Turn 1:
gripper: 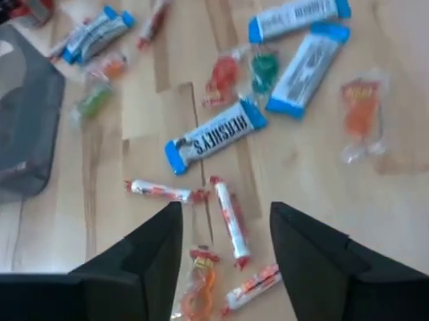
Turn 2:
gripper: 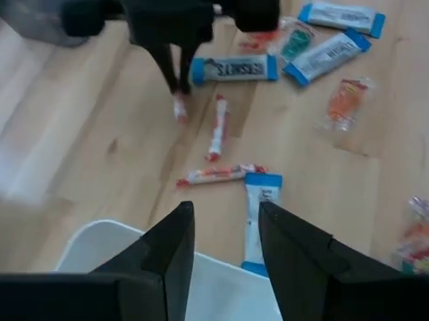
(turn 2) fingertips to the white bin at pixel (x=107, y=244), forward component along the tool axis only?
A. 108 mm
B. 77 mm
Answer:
B.
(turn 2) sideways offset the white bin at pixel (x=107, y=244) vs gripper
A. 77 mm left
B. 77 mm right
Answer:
A.
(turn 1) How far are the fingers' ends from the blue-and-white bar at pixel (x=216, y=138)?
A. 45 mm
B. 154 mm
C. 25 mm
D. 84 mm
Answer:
B.
